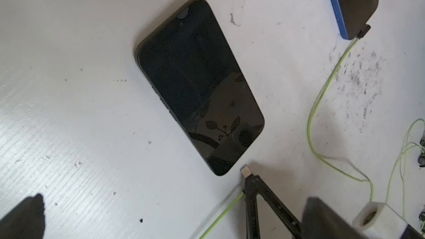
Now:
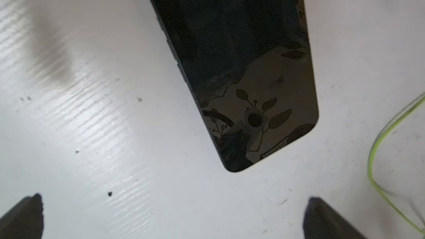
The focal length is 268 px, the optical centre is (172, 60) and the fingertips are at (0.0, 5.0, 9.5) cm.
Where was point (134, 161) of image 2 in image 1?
[154, 189]
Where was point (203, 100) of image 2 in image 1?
[190, 131]
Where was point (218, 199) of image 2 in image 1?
[216, 200]
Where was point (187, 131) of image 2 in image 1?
[184, 155]
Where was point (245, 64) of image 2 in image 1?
[207, 97]
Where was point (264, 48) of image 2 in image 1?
[215, 81]
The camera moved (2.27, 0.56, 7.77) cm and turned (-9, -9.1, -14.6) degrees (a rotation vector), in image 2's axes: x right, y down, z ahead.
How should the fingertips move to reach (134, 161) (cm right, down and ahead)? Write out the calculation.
Same point in image 1: (154, 189)
Lens distortion: small, but non-square pixels can throw off triangulation
Depth ≈ 15.9 cm
Right of the camera ≈ -2.3 cm
Down from the camera ≈ 5.6 cm
From the fingertips = (right, down, depth) − fingertips = (-2.3, 5.6, 15.9) − (0.0, 5.0, 9.5) = (-2.3, 0.6, 6.4) cm
Between the fingers? no
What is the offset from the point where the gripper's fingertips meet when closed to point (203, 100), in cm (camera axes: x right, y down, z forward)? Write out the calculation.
Same point in image 1: (190, 131)
Lens distortion: small
Corrected for the turn = (190, 131) rotated by (9, 9.1, 14.6) degrees = (219, 96)
Parallax in x = 219 − 203 = 16 px
Pixels from centre = 219 − 172 = 47 px
Depth = (focal length × move right − pixels from centre × move ahead) / parallax = (268 × 2.27 − 47 × 7.77) / 16 = (608.36 − 365.19) / 16 = 243.17 / 16 = 15.2 cm
Right of the camera ≈ 1.7 cm
Down from the camera ≈ 2.1 cm
From the fingertips = (right, down, depth) − fingertips = (1.7, 2.1, 15.2) − (0.0, 5.0, 9.5) = (1.7, -2.9, 5.7) cm
Between the fingers? no
